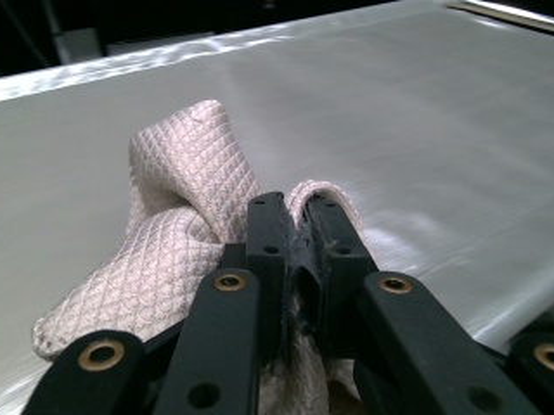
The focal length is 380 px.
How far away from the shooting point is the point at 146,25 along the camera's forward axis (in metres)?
0.969

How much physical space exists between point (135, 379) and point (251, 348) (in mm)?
18

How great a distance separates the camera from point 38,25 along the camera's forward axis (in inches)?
67.36

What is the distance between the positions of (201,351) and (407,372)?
31 mm

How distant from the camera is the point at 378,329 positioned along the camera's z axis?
0.066m

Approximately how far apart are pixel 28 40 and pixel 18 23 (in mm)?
81

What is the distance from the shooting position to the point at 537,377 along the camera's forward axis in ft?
0.181

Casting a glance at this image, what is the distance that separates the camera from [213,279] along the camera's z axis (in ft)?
0.241

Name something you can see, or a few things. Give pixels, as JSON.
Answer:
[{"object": "quilted cloth", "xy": [179, 234]}]

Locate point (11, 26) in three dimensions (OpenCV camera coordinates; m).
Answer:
(-1.250, -0.851, 1.695)

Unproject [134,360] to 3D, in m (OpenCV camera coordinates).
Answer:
(-0.022, 0.023, 0.056)

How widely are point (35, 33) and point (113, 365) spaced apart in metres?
2.212

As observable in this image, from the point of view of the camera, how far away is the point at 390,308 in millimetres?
67

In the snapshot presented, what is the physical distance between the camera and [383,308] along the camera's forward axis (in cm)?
6.7

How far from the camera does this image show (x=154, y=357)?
6.4cm
